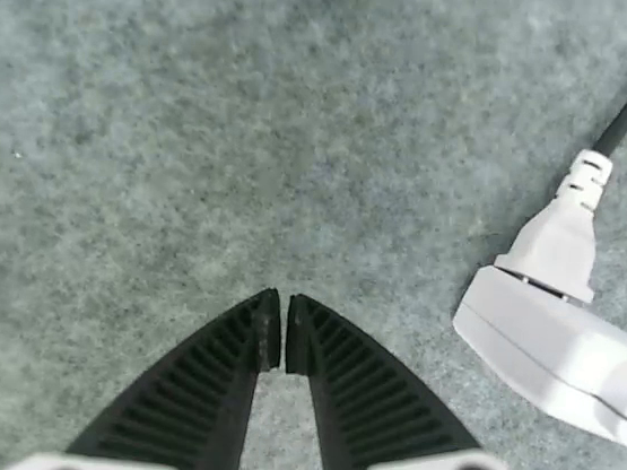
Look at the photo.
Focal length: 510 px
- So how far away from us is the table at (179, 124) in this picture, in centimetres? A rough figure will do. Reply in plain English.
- The table at (179, 124) lies at roughly 13 cm from the camera.
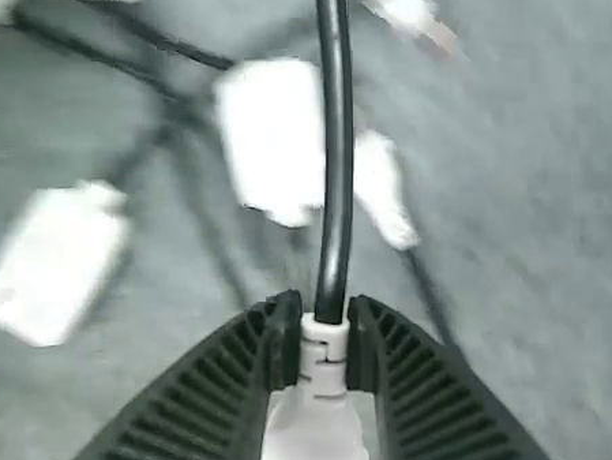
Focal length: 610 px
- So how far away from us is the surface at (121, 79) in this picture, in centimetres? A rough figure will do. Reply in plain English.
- The surface at (121, 79) lies at roughly 23 cm from the camera.
